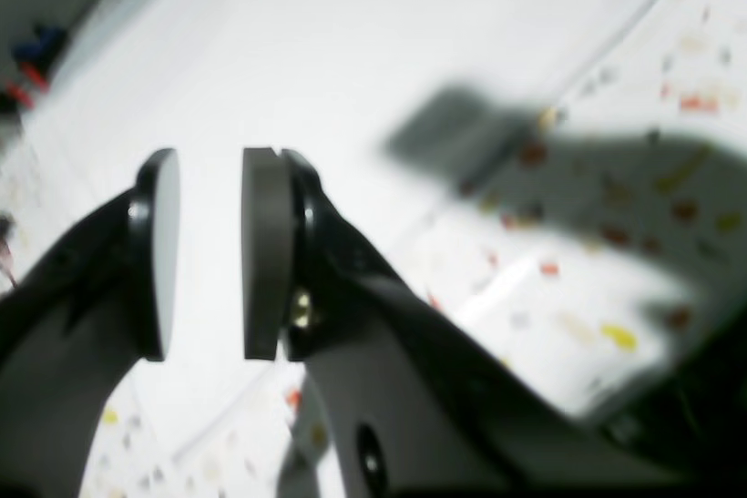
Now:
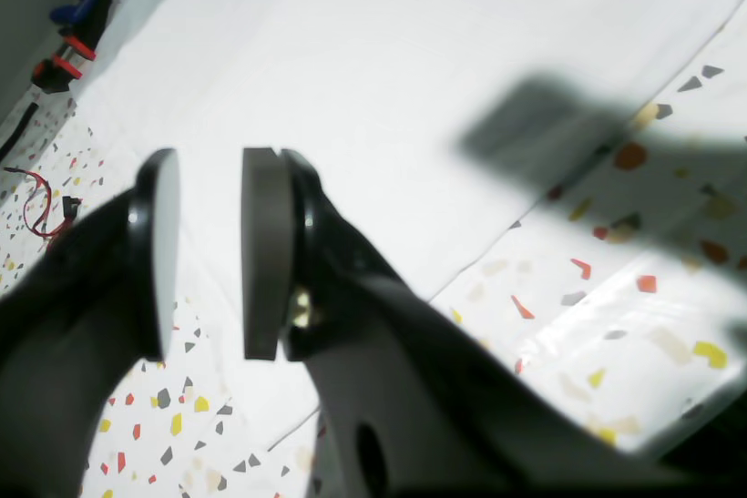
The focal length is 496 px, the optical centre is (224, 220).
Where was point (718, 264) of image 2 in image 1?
[620, 247]
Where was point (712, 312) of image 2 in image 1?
[619, 294]
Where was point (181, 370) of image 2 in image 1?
hidden
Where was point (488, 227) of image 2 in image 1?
[404, 221]
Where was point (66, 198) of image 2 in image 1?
[1, 221]
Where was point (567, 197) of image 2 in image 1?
[478, 192]
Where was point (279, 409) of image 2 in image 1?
[188, 421]
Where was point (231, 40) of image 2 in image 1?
[179, 67]
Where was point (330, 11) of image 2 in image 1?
[270, 39]
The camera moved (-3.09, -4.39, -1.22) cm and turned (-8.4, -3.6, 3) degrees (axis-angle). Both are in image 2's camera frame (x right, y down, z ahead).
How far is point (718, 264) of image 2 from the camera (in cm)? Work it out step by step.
Same point in image 1: (620, 247)
Lens distortion: too large to triangulate
Depth by eye: about 19.6 cm
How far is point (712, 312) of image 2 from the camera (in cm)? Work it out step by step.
Same point in image 1: (619, 294)
Lens distortion: too large to triangulate
Depth by eye: about 19.2 cm
